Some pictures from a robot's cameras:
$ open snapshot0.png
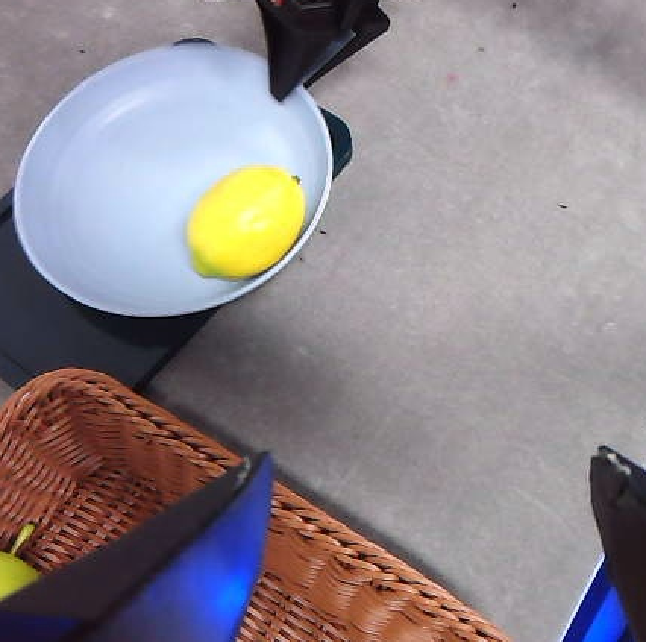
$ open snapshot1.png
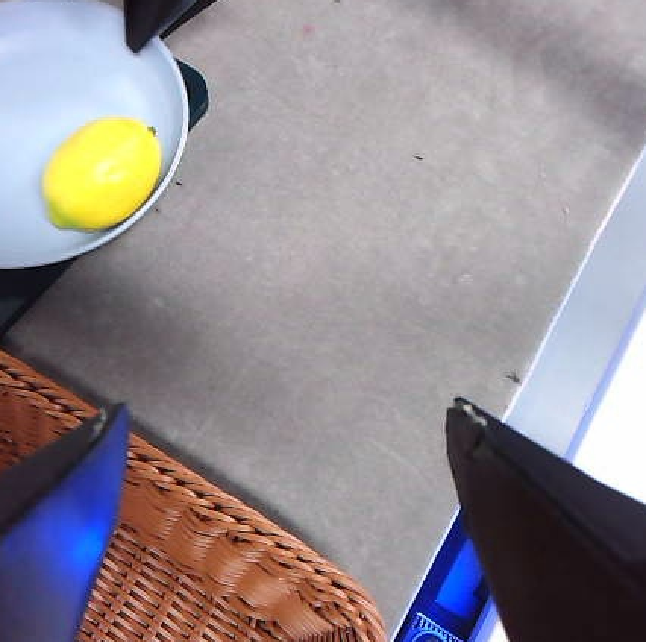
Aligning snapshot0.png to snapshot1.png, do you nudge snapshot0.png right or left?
Left.

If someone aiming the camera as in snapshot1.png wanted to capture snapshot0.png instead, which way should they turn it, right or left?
Left.

